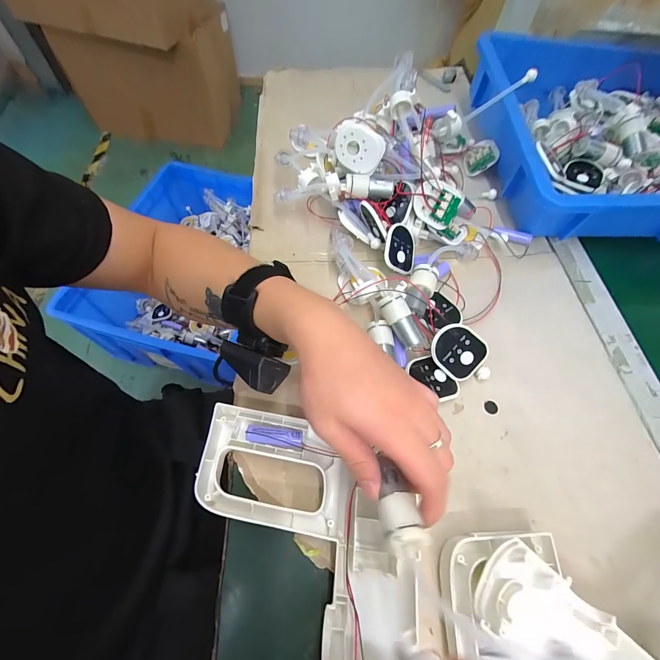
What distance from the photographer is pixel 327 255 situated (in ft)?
1.354

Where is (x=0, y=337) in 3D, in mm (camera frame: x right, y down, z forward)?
(-182, 4, 174)

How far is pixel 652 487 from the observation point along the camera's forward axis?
0.287 m

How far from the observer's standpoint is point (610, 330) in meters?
0.369

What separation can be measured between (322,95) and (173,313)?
61.2 cm

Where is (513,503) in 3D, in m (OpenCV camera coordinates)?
(0.163, 0.154, 0.282)

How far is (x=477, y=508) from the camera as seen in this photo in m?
0.280

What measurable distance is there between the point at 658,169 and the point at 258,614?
2.379 feet

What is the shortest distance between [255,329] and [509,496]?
0.883 ft

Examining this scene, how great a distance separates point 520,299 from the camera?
390 mm

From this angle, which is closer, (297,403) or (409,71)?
(297,403)

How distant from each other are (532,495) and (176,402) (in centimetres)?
40.3

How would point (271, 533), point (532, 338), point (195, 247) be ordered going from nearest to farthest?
1. point (271, 533)
2. point (195, 247)
3. point (532, 338)

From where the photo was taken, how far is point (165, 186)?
924 mm

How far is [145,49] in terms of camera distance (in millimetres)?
1626

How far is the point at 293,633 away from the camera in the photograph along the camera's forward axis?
23.7 centimetres

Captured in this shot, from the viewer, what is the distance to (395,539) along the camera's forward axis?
0.622ft

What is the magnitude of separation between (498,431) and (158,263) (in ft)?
1.186

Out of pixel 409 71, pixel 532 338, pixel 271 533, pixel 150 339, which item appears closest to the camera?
pixel 271 533

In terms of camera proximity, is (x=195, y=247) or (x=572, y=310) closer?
(x=195, y=247)

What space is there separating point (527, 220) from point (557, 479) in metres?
0.316

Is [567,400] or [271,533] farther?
[567,400]

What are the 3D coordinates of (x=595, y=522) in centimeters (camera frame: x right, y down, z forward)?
(23.1, 16.8, 27.5)
